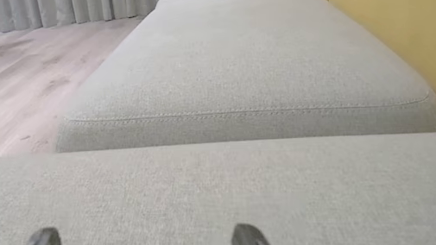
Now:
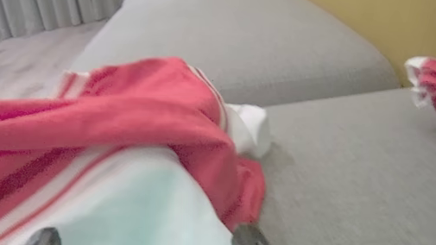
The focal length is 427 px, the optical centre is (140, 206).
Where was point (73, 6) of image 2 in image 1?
[106, 1]
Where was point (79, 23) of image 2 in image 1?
[111, 19]
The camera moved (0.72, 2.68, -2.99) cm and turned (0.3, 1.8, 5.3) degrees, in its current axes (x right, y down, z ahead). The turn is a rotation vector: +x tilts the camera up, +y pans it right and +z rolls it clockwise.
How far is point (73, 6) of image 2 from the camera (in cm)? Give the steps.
Match in image 1: (106, 1)
Lens distortion: small
Corrected for the turn = (106, 1) rotated by (-0.3, -1.8, -5.3) degrees = (74, 8)
Disparity in y = 8 − 6 = 2 px, too small to triangulate
Estimated depth ≈ 343.9 cm
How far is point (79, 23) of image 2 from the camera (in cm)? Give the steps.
Match in image 1: (111, 19)
Lens distortion: small
Corrected for the turn = (111, 19) rotated by (-0.3, -1.8, -5.3) degrees = (81, 25)
Disparity in x = 81 − 79 = 2 px, too small to triangulate
Estimated depth ≈ 350.2 cm
